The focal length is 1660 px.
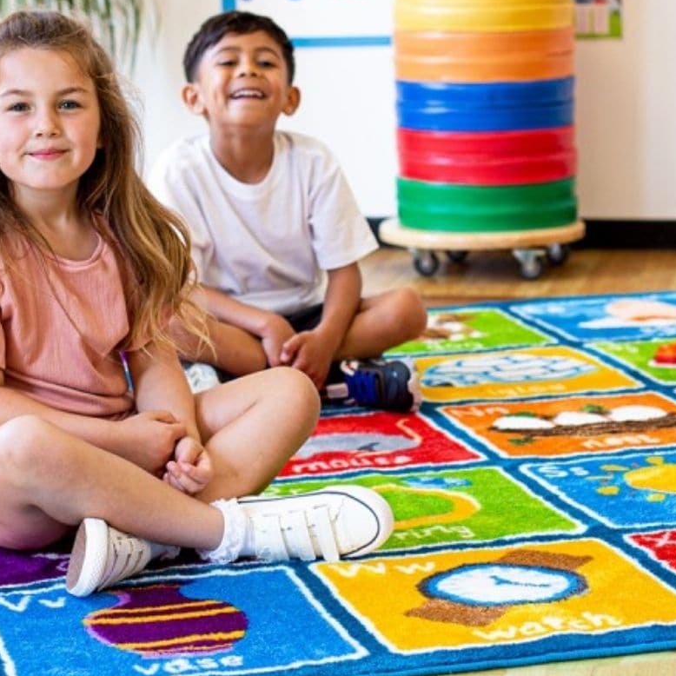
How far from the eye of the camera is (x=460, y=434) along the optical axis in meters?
2.19

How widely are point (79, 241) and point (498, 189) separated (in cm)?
163

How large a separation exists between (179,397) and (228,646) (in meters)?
0.41

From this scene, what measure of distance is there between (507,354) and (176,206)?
618 millimetres

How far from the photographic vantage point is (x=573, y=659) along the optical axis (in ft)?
4.74

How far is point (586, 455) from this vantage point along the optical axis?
6.76ft

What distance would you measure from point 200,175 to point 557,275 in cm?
122

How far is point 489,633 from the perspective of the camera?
58.6 inches

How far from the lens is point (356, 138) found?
3.76m

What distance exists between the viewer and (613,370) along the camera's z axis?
253 centimetres

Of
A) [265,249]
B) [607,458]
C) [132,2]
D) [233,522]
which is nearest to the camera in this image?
[233,522]

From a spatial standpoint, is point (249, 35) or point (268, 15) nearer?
point (249, 35)

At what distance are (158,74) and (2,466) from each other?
7.48ft

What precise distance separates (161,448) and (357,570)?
0.80 ft

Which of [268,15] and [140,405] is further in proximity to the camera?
[268,15]

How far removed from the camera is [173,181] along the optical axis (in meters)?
2.38

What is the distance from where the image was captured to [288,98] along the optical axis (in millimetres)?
2418

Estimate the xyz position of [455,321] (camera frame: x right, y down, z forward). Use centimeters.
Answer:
(21, -3, 294)

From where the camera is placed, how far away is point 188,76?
8.07ft

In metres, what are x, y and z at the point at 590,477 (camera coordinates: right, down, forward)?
(0.30, 0.16, 1.97)

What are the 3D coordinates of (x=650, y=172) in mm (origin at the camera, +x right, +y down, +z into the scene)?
(685, -363, 3658)

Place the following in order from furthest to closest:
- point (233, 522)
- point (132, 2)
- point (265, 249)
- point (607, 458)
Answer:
point (132, 2) > point (265, 249) > point (607, 458) > point (233, 522)

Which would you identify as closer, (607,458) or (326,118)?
(607,458)
